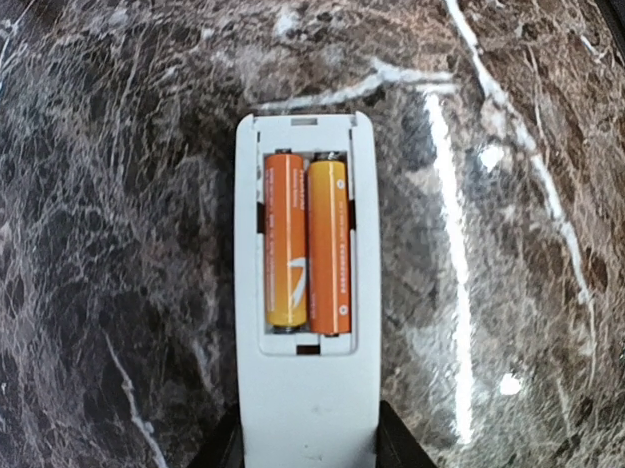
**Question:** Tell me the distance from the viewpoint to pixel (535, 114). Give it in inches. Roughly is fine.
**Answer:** Approximately 4in.

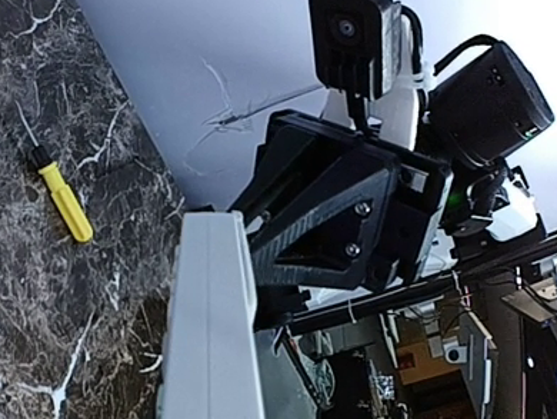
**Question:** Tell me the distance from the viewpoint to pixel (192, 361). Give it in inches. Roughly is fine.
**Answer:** Approximately 4in.

